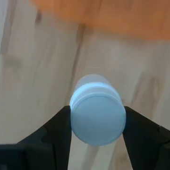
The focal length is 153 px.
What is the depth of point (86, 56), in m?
0.23
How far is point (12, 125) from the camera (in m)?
0.26
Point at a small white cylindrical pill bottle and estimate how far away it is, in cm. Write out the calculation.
Position in the image: (97, 114)
Opposite edges: (70, 111), (124, 108)
Size in pixels = sqrt((124 - 70)^2 + (111 - 108)^2) = 54 px
Real size: about 3.3 cm
Depth = focal length * real size / size in pixels = 153 * 3.3 / 54 = 9.3 cm
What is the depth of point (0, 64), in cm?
24.1
